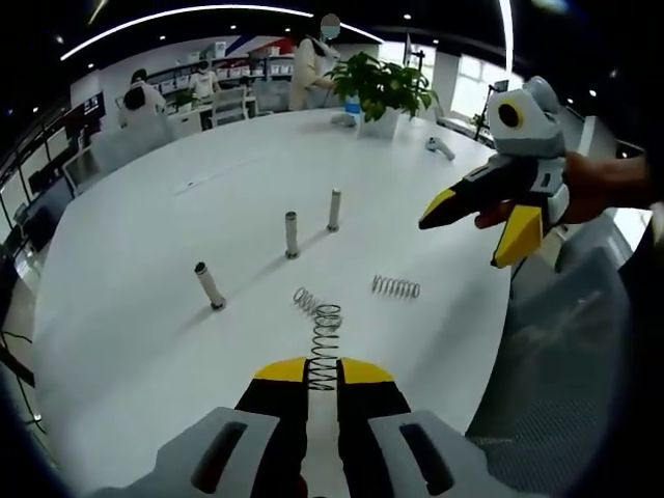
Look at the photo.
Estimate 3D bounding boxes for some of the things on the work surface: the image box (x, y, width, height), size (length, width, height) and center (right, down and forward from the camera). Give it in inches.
- silver metal cylinder: [195, 261, 31, 49], [0.5, 0.4, 2.3], [-4.3, 1.5, 7.0] in
- silver metal cylinder: [285, 212, 14, 47], [0.5, 0.2, 2.3], [-1.8, -0.4, 9.3] in

